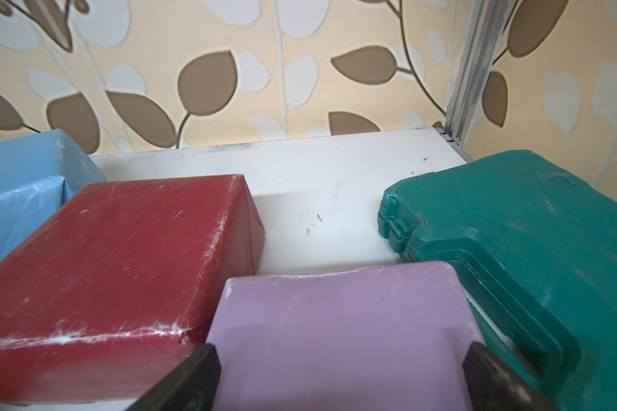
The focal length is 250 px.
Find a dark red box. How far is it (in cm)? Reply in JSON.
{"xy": [97, 305], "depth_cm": 13.5}
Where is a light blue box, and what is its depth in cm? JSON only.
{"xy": [48, 175], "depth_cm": 22.3}
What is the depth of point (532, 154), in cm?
30.0
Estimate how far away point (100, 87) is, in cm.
37.1
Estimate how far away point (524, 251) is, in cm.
18.5
